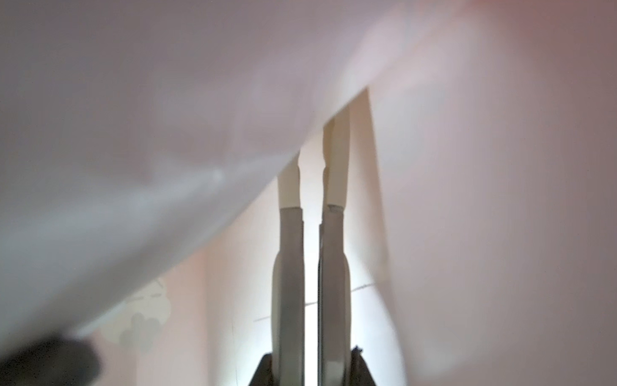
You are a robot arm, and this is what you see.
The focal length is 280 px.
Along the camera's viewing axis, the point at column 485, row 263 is 15.0 centimeters out.
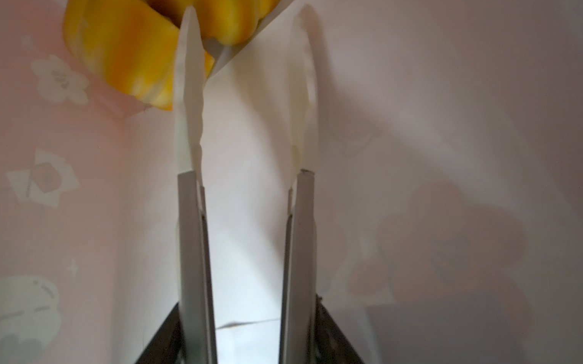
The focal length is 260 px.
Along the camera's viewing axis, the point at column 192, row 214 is 9.5 centimeters out.
